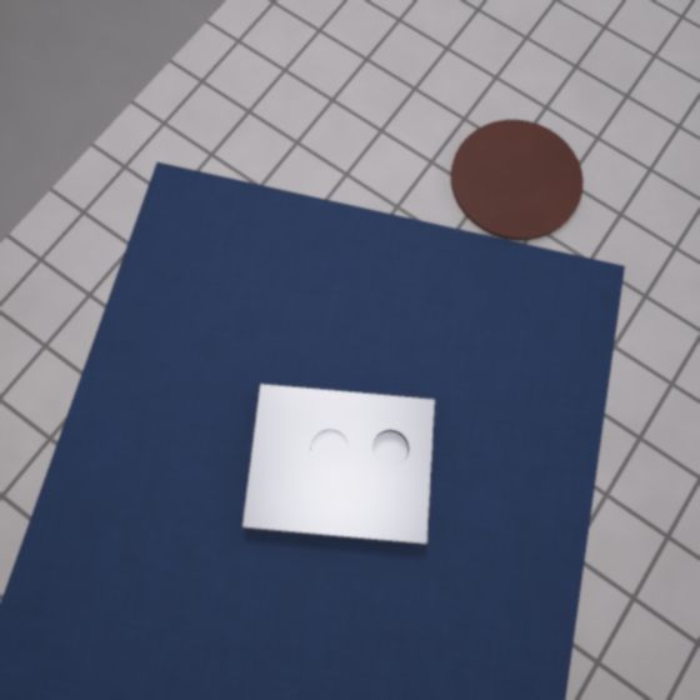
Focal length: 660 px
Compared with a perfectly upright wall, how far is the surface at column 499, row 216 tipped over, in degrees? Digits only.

90

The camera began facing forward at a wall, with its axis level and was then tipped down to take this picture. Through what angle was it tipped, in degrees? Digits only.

75

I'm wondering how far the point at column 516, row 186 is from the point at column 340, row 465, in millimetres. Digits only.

237

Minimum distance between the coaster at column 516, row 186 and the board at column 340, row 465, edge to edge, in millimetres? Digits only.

130

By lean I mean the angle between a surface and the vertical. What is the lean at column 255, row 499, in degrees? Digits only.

90

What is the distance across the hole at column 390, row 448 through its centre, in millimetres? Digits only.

23

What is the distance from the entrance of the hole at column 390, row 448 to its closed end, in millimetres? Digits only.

10

